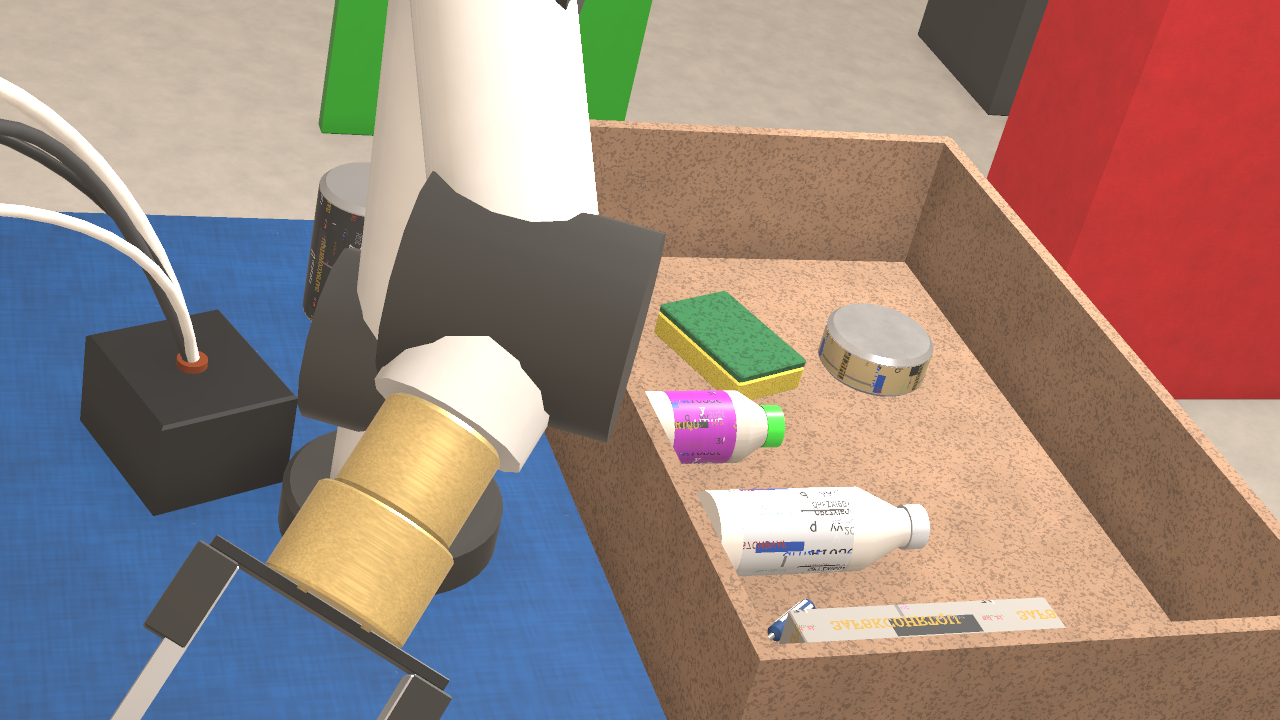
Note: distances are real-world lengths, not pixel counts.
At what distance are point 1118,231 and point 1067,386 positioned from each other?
1.85 meters

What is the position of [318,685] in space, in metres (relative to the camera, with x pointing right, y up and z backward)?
(-0.184, -0.186, -1.111)

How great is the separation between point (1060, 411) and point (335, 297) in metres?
0.60

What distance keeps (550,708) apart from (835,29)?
364.5 cm

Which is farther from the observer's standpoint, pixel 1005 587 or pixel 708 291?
pixel 708 291

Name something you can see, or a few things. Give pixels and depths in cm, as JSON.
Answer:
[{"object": "can", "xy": [875, 349], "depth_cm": 147.6}, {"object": "bottle", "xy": [810, 528], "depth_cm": 125.0}]

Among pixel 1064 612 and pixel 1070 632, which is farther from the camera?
pixel 1064 612

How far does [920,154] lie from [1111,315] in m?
1.81

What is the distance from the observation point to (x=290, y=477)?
1205 millimetres

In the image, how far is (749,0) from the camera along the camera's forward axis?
15.234 feet

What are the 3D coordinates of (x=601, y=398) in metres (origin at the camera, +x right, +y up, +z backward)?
(-0.018, -0.018, -0.899)

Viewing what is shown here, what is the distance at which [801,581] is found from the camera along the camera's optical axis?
1.28m

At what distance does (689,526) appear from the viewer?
1.12m

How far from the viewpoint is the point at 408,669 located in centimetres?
88.9

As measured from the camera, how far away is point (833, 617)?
3.651ft

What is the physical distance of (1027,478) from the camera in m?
1.44

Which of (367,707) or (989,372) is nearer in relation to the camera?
(367,707)

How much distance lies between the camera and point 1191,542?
1308 millimetres
